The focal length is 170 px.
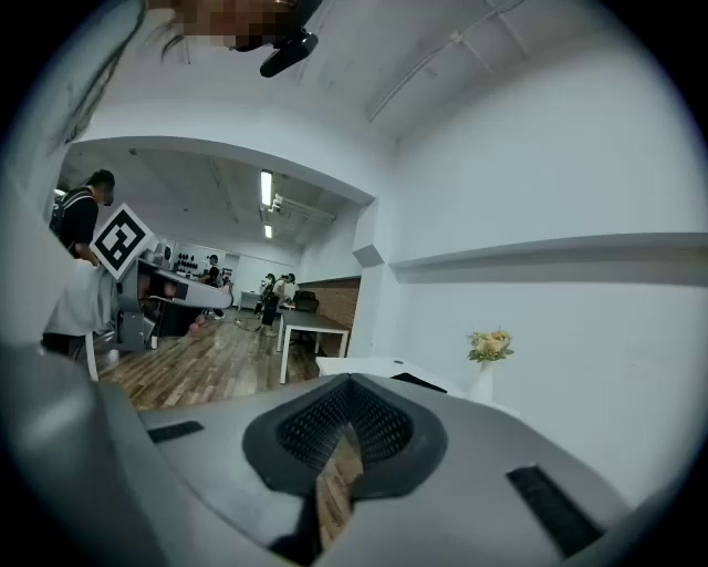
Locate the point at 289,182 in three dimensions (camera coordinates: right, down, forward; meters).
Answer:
(-1.281, -2.117, 2.895)

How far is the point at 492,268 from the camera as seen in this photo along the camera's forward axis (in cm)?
79.2

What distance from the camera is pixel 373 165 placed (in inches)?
59.56

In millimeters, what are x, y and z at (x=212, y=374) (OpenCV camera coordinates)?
(-1515, 939, 1363)

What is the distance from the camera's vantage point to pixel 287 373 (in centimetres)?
192.4

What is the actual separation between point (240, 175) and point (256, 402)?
14.300 ft

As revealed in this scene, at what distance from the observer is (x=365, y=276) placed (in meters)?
1.713

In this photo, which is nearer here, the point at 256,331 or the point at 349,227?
the point at 349,227

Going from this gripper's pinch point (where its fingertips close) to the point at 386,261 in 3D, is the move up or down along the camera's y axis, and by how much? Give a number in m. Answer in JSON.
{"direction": "up", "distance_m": 0.284}

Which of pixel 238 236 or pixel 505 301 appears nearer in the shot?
pixel 505 301

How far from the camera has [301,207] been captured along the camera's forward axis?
10.407ft

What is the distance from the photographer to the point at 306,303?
3.369 metres

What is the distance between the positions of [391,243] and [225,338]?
3.102m

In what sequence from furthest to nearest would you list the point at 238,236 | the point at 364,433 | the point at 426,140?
the point at 238,236 > the point at 426,140 > the point at 364,433

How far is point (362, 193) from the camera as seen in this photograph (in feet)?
4.915

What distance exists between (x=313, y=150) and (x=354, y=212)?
1.370 meters

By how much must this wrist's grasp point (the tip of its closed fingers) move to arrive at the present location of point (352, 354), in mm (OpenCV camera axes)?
(-3, 626, 1516)

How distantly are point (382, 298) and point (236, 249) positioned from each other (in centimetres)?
574.2

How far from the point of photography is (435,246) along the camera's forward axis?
102.2 cm

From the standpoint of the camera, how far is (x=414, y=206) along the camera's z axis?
4.135ft

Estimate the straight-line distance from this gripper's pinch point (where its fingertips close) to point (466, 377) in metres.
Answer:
1.066

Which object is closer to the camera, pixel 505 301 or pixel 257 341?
pixel 505 301

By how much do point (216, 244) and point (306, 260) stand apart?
3334 millimetres

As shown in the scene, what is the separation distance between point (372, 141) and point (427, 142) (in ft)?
2.136

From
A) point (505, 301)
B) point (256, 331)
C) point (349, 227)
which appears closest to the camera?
point (505, 301)

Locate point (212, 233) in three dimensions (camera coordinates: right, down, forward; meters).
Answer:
(-4.850, -1.897, 4.616)

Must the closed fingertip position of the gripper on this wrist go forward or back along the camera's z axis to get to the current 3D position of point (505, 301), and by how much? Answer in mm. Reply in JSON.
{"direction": "forward", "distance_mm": 598}
